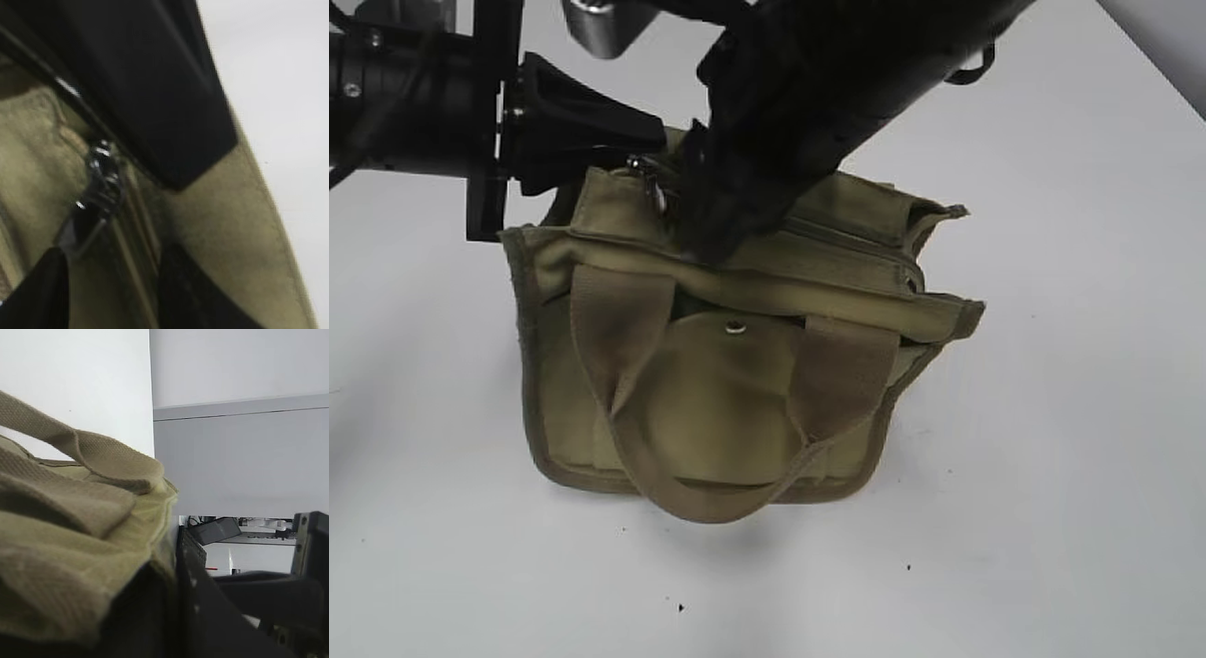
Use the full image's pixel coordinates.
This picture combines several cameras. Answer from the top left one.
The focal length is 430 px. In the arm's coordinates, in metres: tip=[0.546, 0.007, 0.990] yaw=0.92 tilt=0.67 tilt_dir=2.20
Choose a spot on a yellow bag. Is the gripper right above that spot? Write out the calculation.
Yellow bag: at (6, 183)
Spot straight below the gripper: (104, 283)
Gap right in the picture ≈ -0.032 m
Gap up in the picture ≈ 0.030 m
Picture right, in the arm's axes = (cos(yaw), sin(yaw)) = (cos(0.92), sin(0.92)) = (0.606, 0.796)
Picture up, in the arm's axes = (-sin(yaw), cos(yaw)) = (-0.796, 0.606)
Move = gap right × picture right + gap up × picture up = -0.032 × (0.606, 0.796) + 0.030 × (-0.796, 0.606) = (-0.043, -0.007) m
Goal = tip + move = (0.546, 0.007) + (-0.043, -0.007) = (0.503, 0.000) m
Distance to move = √((-0.043)² + (-0.007)²) = 0.044 m
Lined up (within 0.02 m)? 0.044 ≥ 0.02, so no
